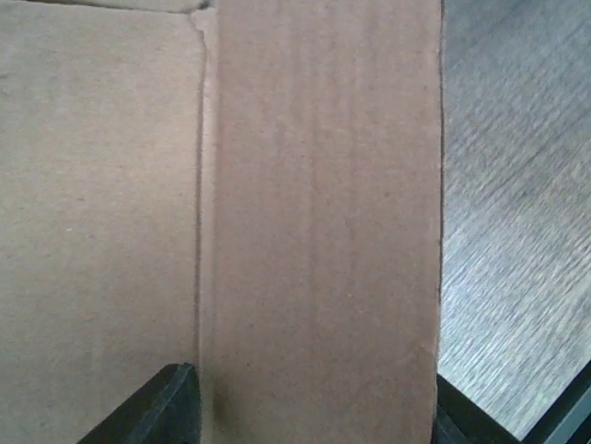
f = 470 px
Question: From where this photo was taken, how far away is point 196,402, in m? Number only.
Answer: 0.098

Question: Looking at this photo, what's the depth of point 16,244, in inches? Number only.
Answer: 5.5

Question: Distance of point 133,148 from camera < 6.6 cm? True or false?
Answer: False.

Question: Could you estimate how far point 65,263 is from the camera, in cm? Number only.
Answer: 14.2

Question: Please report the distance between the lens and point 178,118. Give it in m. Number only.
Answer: 0.150

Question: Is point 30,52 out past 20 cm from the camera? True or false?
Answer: False.

